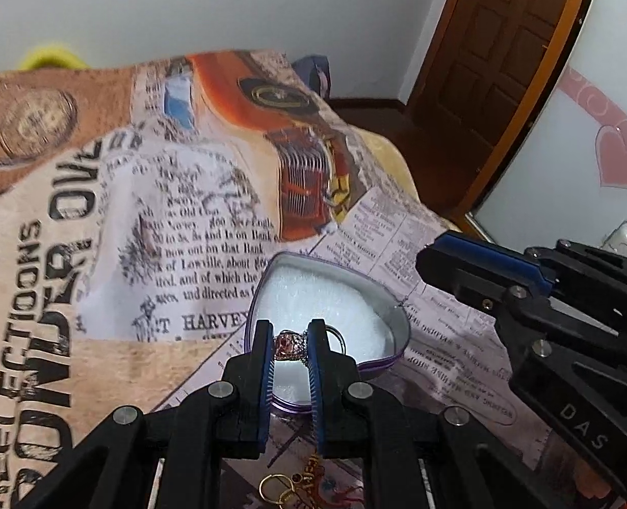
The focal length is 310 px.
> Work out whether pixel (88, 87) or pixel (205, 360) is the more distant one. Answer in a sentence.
I'd go with pixel (88, 87).
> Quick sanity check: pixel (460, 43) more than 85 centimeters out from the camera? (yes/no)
yes
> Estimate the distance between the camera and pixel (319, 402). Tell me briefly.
Close to 7.8 centimeters.
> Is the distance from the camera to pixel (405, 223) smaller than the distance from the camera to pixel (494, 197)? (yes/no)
yes
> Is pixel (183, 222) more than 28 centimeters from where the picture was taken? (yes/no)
no
